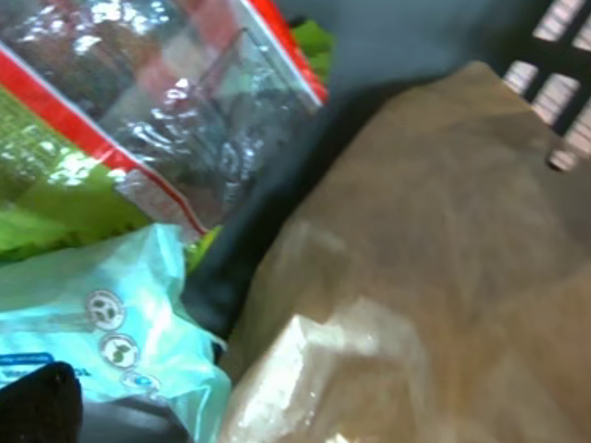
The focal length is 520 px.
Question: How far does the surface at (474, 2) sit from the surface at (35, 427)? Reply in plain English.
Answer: It comes to 23 centimetres.

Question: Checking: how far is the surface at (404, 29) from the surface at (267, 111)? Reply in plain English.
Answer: They're about 7 centimetres apart.

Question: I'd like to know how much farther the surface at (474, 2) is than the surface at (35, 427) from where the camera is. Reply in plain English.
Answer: My estimate is 14 centimetres.

